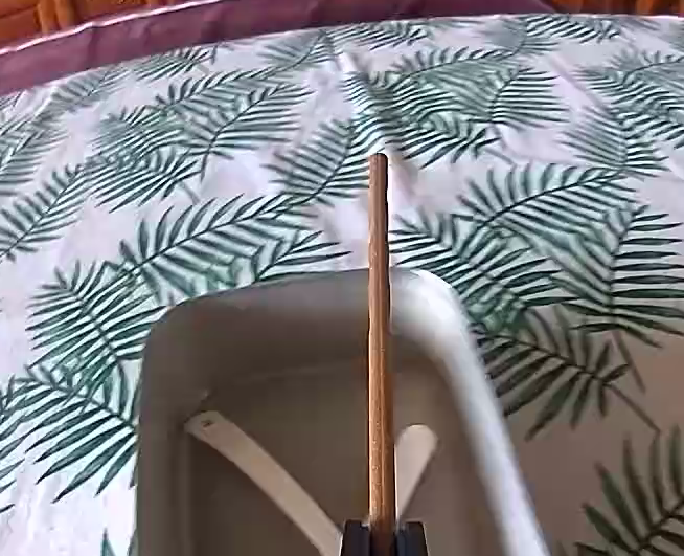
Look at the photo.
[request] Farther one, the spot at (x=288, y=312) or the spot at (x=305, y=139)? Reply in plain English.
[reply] Depth comparison of the spot at (x=288, y=312) and the spot at (x=305, y=139): the farther is the spot at (x=305, y=139).
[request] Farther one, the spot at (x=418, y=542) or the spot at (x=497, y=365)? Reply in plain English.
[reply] Depth comparison of the spot at (x=418, y=542) and the spot at (x=497, y=365): the farther is the spot at (x=497, y=365).
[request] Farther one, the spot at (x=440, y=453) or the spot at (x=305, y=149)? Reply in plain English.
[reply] Depth comparison of the spot at (x=440, y=453) and the spot at (x=305, y=149): the farther is the spot at (x=305, y=149).
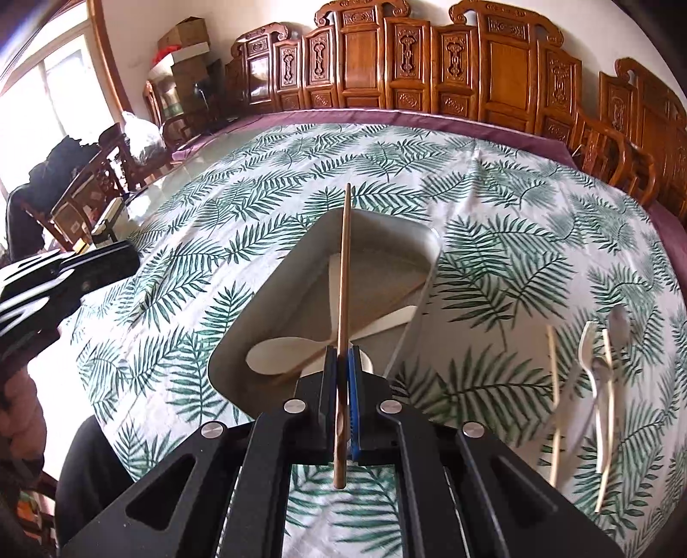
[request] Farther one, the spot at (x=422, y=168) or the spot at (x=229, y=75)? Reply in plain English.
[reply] Depth comparison of the spot at (x=422, y=168) and the spot at (x=229, y=75): the farther is the spot at (x=229, y=75).
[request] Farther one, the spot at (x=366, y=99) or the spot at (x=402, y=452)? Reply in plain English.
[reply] Depth comparison of the spot at (x=366, y=99) and the spot at (x=402, y=452): the farther is the spot at (x=366, y=99).
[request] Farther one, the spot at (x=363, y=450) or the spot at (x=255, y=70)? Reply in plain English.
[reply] Depth comparison of the spot at (x=363, y=450) and the spot at (x=255, y=70): the farther is the spot at (x=255, y=70).
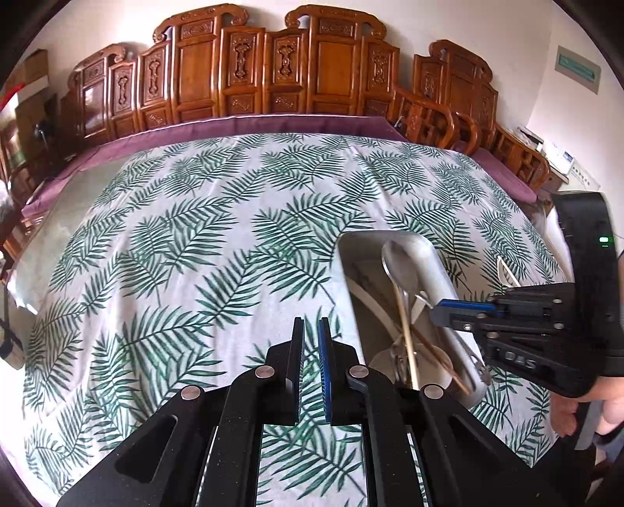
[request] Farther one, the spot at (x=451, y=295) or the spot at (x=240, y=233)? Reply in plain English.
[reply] Depth comparison of the spot at (x=451, y=295) and the spot at (x=240, y=233): the farther is the spot at (x=240, y=233).
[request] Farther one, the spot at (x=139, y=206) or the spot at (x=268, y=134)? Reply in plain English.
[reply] Depth comparison of the spot at (x=139, y=206) and the spot at (x=268, y=134): the farther is the spot at (x=268, y=134).
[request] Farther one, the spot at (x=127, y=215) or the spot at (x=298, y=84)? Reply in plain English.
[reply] Depth comparison of the spot at (x=127, y=215) and the spot at (x=298, y=84): the farther is the spot at (x=298, y=84).
